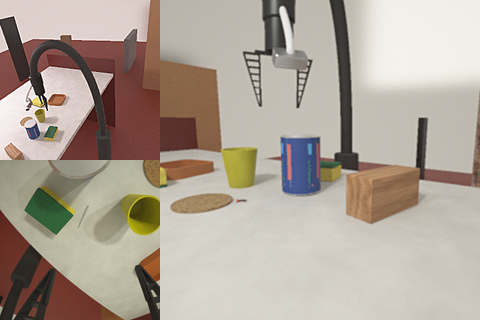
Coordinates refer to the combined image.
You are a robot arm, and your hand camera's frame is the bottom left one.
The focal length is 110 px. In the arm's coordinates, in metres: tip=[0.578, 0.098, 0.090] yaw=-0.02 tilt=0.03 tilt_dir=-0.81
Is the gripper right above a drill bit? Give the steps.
Drill bit: at (83, 215)
Going straight down, the gripper lands at: (91, 214)
Error right in the image ≈ -0.017 m
Error up in the image ≈ -0.001 m
Image right, in the arm's axes = (cos(yaw), sin(yaw)) = (cos(-0.02), sin(-0.02)) = (1.000, -0.020)
Image up, in the arm's axes = (-sin(yaw), cos(yaw)) = (0.020, 1.000)
Move = error right × image right + error up × image up = -0.017 × (1.000, -0.020) + (-0.001) × (0.020, 1.000) = (-0.017, -0.001) m
Goal = tip + move = (0.578, 0.098) + (-0.017, -0.001) = (0.561, 0.097) m
Length of the move = √((-0.017)² + (-0.001)²) = 0.017 m
Lined up (within 0.02 m)? 0.017 < 0.02, so yes
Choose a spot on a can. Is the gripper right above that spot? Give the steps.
Can: at (79, 160)
Going straight down, the gripper lands at: (91, 214)
Error right in the image ≈ -0.009 m
Error up in the image ≈ 0.100 m
Image right, in the arm's axes = (cos(yaw), sin(yaw)) = (cos(-0.02), sin(-0.02)) = (1.000, -0.020)
Image up, in the arm's axes = (-sin(yaw), cos(yaw)) = (0.020, 1.000)
Move = error right × image right + error up × image up = -0.009 × (1.000, -0.020) + 0.100 × (0.020, 1.000) = (-0.007, 0.100) m
Goal = tip + move = (0.578, 0.098) + (-0.007, 0.100) = (0.571, 0.198) m
Length of the move = √((-0.007)² + 0.100²) = 0.100 m
Lined up (within 0.02 m)? 0.100 ≥ 0.02, so no
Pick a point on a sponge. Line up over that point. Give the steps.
Sponge: at (49, 210)
Going straight down, the gripper lands at: (91, 214)
Error right in the image ≈ -0.079 m
Error up in the image ≈ 0.028 m
Image right, in the arm's axes = (cos(yaw), sin(yaw)) = (cos(-0.02), sin(-0.02)) = (1.000, -0.020)
Image up, in the arm's axes = (-sin(yaw), cos(yaw)) = (0.020, 1.000)
Move = error right × image right + error up × image up = -0.079 × (1.000, -0.020) + 0.028 × (0.020, 1.000) = (-0.078, 0.030) m
Goal = tip + move = (0.578, 0.098) + (-0.078, 0.030) = (0.500, 0.128) m
Length of the move = √((-0.078)² + 0.030²) = 0.084 m
Lined up already (within 0.02 m)? 0.084 ≥ 0.02, so no
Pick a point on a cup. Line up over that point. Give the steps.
Cup: at (143, 213)
Going straight down, the gripper lands at: (91, 214)
Error right in the image ≈ 0.114 m
Error up in the image ≈ 0.008 m
Image right, in the arm's axes = (cos(yaw), sin(yaw)) = (cos(-0.02), sin(-0.02)) = (1.000, -0.020)
Image up, in the arm's axes = (-sin(yaw), cos(yaw)) = (0.020, 1.000)
Move = error right × image right + error up × image up = 0.114 × (1.000, -0.020) + 0.008 × (0.020, 1.000) = (0.114, 0.006) m
Goal = tip + move = (0.578, 0.098) + (0.114, 0.006) = (0.692, 0.104) m
Length of the move = √(0.114² + 0.006²) = 0.114 m
Lined up already (within 0.02 m)? 0.114 ≥ 0.02, so no
